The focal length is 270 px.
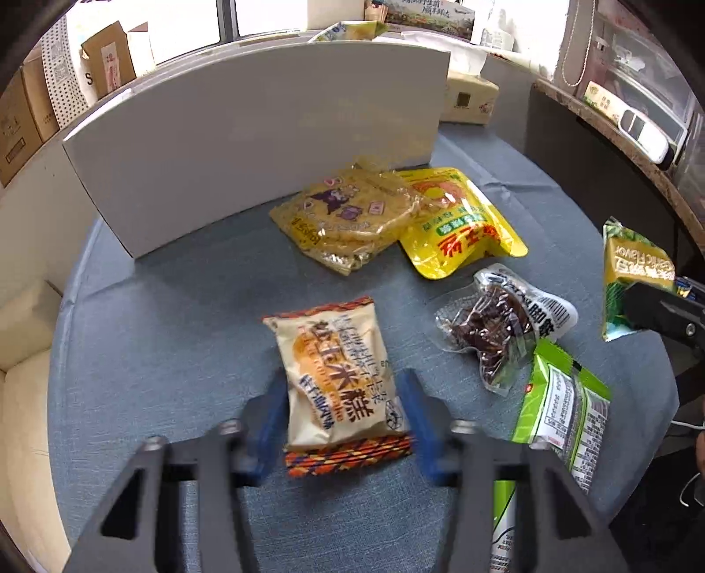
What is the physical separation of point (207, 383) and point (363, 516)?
0.333ft

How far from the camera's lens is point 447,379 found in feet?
0.422

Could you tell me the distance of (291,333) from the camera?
11.7 cm

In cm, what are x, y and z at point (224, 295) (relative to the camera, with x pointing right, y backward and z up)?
(-7.5, -15.2, 0.6)

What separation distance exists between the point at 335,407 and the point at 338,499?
0.154 ft

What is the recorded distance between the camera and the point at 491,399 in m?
0.122

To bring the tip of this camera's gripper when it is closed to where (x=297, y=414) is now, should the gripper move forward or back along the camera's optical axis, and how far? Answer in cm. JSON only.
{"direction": "back", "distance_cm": 3.0}

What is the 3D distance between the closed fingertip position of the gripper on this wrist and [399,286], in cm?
6.1

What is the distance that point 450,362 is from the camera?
0.133m

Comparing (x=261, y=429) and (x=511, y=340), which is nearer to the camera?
(x=261, y=429)

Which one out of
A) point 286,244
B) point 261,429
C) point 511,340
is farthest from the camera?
point 286,244

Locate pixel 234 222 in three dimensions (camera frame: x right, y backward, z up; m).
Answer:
(-0.085, -0.185, 0.063)

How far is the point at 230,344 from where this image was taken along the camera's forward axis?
0.137 m

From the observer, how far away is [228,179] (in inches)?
6.37

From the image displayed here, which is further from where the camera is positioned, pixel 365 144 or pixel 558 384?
pixel 365 144

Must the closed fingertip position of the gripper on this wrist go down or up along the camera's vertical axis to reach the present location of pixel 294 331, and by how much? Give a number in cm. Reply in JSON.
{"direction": "up", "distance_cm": 2.3}

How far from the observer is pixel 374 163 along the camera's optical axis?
20.1 cm

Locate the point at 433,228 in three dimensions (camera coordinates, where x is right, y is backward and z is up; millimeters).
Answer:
(56, -166, 50)

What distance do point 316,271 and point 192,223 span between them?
0.109 meters

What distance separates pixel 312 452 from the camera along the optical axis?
0.097 metres

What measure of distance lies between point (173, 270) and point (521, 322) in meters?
0.224

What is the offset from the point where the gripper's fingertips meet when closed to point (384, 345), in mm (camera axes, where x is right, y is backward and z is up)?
(19, -7, 14)

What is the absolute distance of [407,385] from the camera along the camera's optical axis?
10.7 cm

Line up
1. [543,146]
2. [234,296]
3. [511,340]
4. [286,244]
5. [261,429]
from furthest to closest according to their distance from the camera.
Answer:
[543,146] → [286,244] → [234,296] → [511,340] → [261,429]

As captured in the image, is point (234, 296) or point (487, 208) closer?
point (234, 296)

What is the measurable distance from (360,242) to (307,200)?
2.03 inches

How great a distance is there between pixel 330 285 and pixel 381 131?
135 mm
